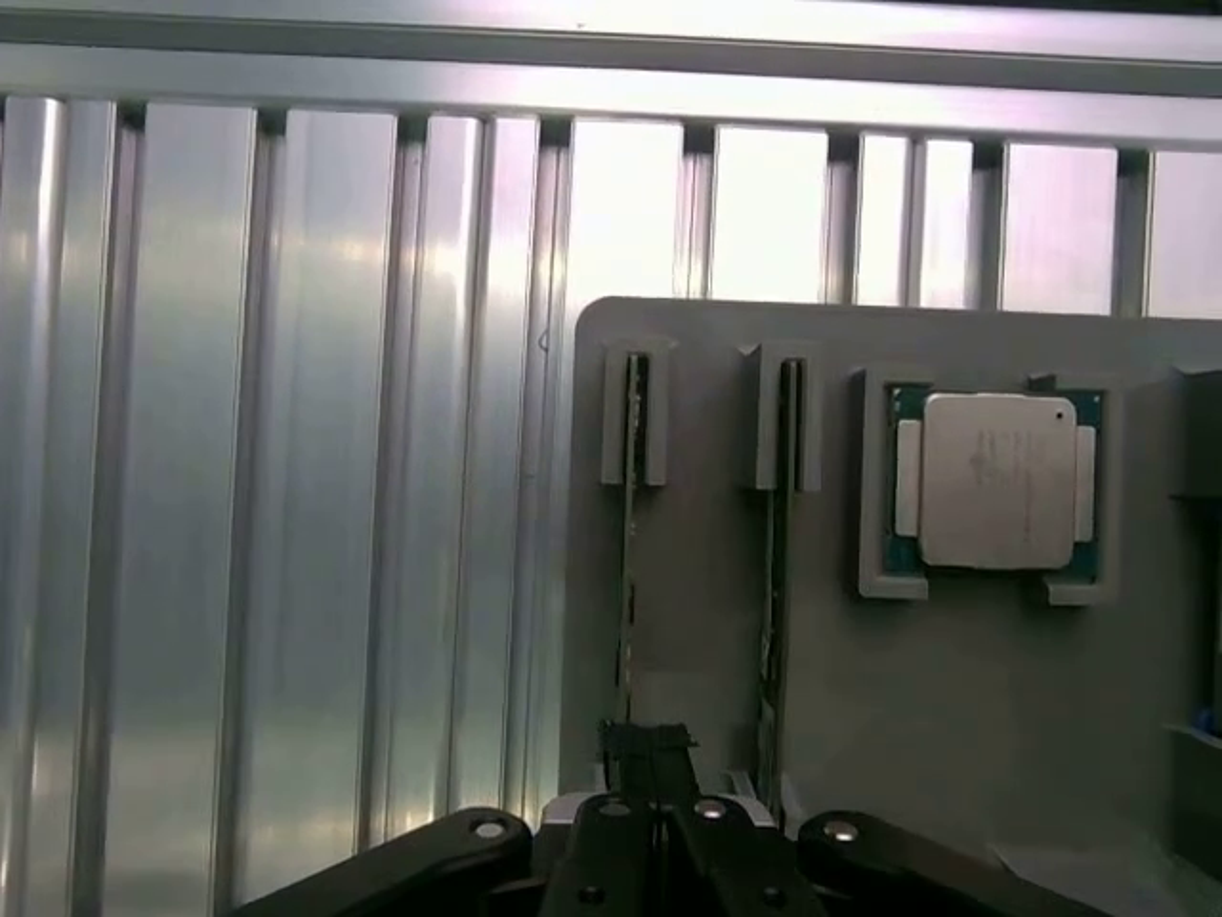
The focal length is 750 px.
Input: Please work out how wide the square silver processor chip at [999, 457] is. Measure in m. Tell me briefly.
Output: The breadth of the square silver processor chip at [999, 457] is about 0.038 metres.
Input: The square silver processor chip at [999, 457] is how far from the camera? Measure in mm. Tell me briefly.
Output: The square silver processor chip at [999, 457] is at a depth of 182 millimetres.
